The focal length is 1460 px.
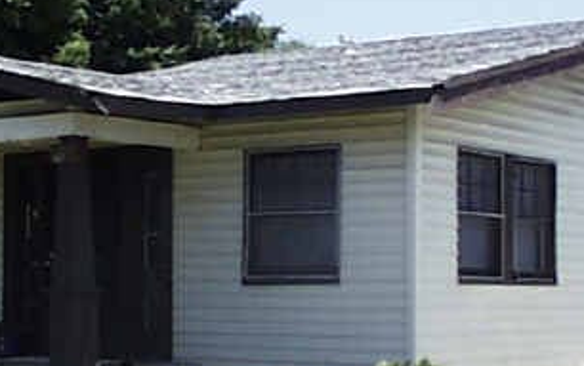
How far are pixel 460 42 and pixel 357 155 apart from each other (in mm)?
3033

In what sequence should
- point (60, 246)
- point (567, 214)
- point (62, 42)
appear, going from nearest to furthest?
point (60, 246) → point (567, 214) → point (62, 42)

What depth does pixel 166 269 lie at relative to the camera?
50.3ft

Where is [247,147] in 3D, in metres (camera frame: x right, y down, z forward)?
(-0.45, -0.35, 14.76)

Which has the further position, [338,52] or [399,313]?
[338,52]

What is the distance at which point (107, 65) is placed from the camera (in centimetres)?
2696

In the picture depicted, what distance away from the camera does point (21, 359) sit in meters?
16.0

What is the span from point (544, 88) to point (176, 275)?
444 cm

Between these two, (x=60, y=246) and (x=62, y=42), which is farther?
(x=62, y=42)

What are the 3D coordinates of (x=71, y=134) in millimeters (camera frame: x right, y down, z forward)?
(-2011, -443, 13454)

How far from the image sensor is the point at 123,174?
15.8 metres

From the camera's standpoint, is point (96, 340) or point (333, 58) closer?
point (96, 340)

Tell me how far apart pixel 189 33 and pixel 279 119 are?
14.7m

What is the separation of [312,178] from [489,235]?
203cm

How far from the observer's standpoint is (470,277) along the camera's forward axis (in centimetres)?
1461

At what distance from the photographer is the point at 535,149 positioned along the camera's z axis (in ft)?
51.1

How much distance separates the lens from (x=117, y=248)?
15.8m

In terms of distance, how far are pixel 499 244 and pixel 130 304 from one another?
394cm

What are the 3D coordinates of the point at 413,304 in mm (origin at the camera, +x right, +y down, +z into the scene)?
(1130, 1130, 13590)

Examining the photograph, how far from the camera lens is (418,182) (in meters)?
13.7

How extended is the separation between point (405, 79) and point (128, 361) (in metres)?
3.83

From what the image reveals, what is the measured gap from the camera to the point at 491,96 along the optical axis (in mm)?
14581

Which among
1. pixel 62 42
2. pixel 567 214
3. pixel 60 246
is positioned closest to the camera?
pixel 60 246
